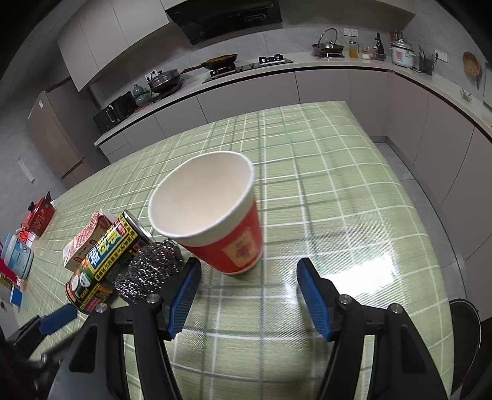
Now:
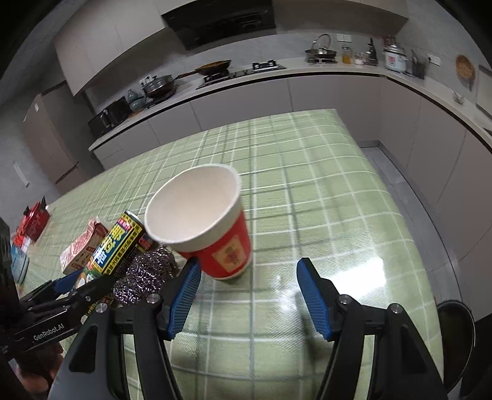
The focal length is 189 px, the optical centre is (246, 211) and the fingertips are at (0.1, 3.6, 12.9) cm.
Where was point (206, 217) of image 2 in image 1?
[216, 208]
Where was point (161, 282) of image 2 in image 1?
[165, 275]
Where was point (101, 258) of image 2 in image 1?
[94, 259]
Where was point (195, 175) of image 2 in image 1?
[205, 162]
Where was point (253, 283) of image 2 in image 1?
[264, 278]
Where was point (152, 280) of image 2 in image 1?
[155, 273]
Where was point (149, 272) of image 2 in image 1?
[153, 265]
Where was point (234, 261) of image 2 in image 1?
[245, 254]
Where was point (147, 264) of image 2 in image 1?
[150, 256]
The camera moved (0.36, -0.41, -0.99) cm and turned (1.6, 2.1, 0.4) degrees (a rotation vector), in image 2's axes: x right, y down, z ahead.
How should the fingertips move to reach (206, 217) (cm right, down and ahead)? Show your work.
In image 1: (216, 208)
Lens distortion: small
Without the rotation = (216, 208) rotated by (-1.6, -2.1, -0.4) degrees = (209, 214)
Disparity in x = 209 - 206 = 3 px, too small to triangulate
Estimated depth ≈ 13.9 cm
Right of the camera = (x - centre x) × depth / focal length = (206 - 246) × 13.9 / 189 = -2.9 cm
Down from the camera = (y - centre y) × depth / focal length = (217 - 211) × 13.9 / 189 = 0.4 cm
From the fingertips = (right, down, depth) - fingertips = (-2.9, 0.4, 13.9) - (0.1, 3.6, 12.9) = (-3.0, -3.2, 1.0) cm
Would the fingertips close on that exact spot? no
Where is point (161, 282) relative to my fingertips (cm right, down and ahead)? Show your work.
In image 1: (165, 275)
Lens distortion: too large to triangulate
Estimated depth ≈ 14.9 cm
Right of the camera ≈ -7.7 cm
Down from the camera ≈ 6.3 cm
From the fingertips = (right, down, depth) - fingertips = (-7.7, 6.3, 14.9) - (0.1, 3.6, 12.9) = (-7.8, 2.7, 2.0) cm
Would the fingertips close on that exact spot? no
